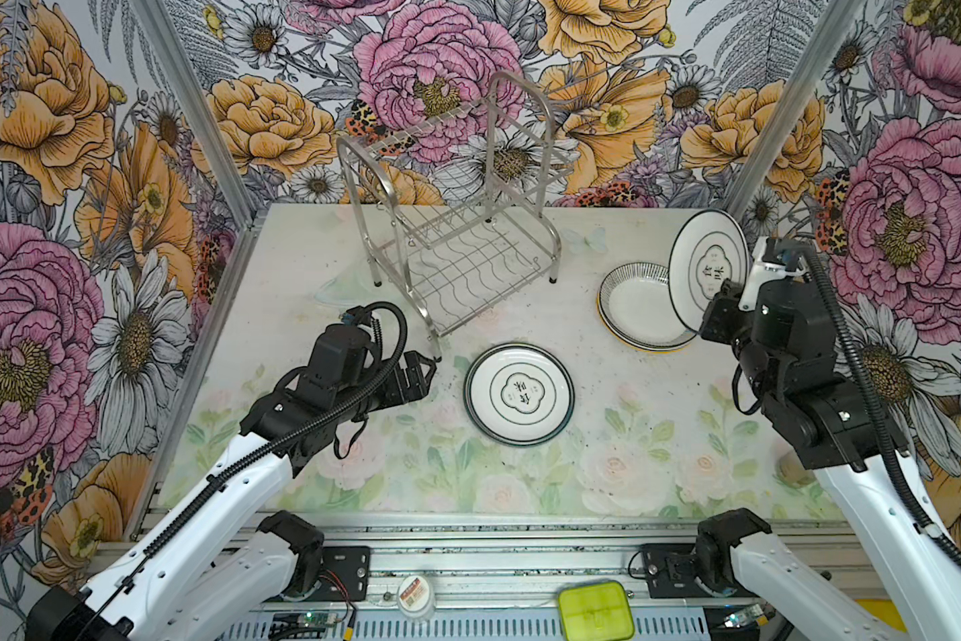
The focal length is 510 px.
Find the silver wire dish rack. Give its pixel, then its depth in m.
(463, 232), 0.766 m
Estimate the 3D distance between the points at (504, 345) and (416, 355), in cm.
29.9
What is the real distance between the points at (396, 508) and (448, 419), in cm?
16.9
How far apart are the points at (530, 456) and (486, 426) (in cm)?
9.5
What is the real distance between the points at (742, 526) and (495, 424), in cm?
37.8
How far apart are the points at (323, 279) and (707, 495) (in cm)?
83.8
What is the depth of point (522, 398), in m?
0.903
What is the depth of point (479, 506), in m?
0.821
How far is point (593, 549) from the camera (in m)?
0.791
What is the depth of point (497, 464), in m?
0.859
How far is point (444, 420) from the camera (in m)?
0.914
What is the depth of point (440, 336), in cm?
92.9
